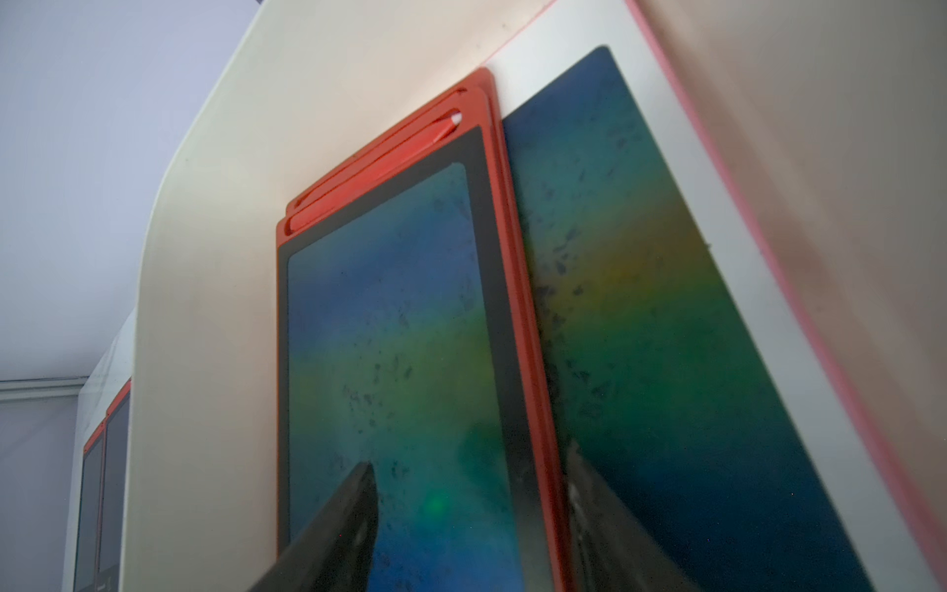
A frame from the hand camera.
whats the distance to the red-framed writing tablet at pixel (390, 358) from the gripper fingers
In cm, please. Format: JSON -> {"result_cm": 6.2}
